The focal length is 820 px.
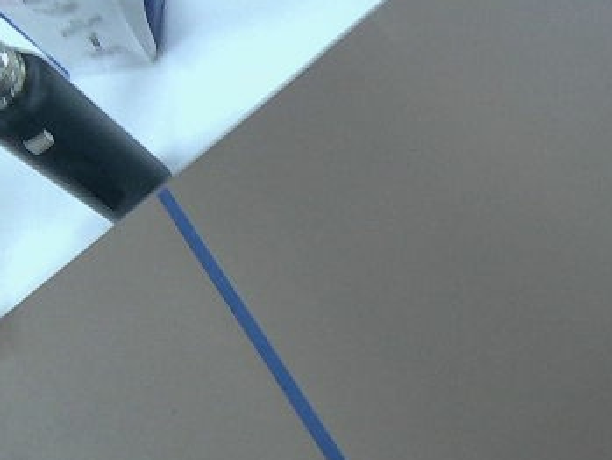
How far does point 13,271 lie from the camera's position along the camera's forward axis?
0.804 meters

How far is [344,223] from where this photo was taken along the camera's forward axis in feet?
1.900

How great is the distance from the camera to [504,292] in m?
0.515

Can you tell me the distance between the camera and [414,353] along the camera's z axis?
52.2 centimetres

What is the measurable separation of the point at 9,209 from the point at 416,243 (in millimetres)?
461

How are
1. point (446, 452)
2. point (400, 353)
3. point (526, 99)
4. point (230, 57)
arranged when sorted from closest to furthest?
point (446, 452) → point (400, 353) → point (526, 99) → point (230, 57)

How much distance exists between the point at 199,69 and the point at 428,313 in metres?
0.411

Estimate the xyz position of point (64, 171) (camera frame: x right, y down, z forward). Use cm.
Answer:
(-19.2, -4.7, 68.2)

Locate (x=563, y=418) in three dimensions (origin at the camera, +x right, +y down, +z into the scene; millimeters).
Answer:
(153, 113, 471)

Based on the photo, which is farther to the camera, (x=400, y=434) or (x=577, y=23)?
(x=577, y=23)

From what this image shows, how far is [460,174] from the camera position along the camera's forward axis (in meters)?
0.559

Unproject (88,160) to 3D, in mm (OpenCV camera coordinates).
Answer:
(-174, -56, 688)

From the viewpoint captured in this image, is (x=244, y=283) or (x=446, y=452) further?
(x=244, y=283)

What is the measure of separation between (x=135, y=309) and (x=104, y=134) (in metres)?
0.164

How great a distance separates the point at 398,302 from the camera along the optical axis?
1.772 feet

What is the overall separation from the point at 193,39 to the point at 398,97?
1.043 ft

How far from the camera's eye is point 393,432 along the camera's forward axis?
50.7 cm

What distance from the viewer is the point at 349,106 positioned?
616 mm

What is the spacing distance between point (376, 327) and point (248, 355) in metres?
0.092

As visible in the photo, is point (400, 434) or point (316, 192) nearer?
point (400, 434)

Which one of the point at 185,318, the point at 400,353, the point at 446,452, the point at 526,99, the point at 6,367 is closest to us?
the point at 446,452

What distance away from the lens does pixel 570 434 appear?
0.466 m

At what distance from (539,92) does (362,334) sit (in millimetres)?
210
